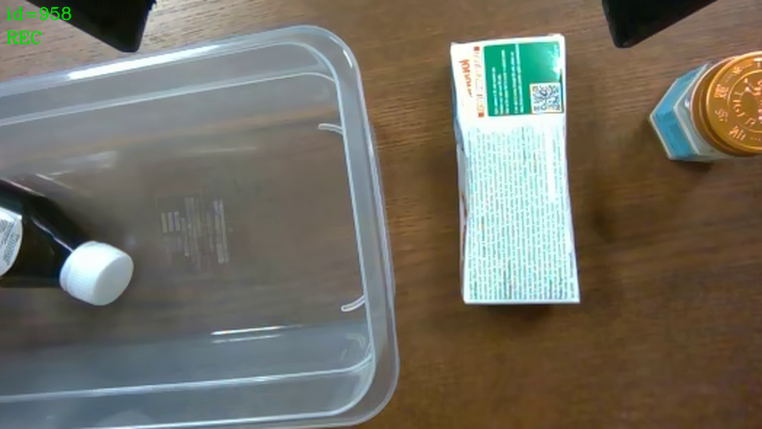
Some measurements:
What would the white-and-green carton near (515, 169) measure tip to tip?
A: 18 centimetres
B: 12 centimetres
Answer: B
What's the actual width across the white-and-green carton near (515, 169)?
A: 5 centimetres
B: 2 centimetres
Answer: A
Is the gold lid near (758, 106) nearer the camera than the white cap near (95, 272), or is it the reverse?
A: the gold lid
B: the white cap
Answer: A
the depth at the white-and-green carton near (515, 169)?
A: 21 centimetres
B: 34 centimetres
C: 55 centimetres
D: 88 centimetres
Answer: A
